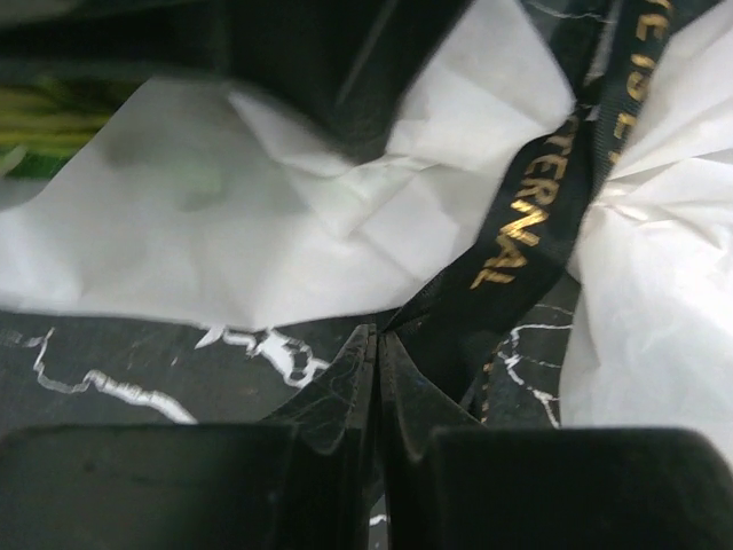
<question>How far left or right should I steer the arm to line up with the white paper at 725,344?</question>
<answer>Right by 99 mm.</answer>
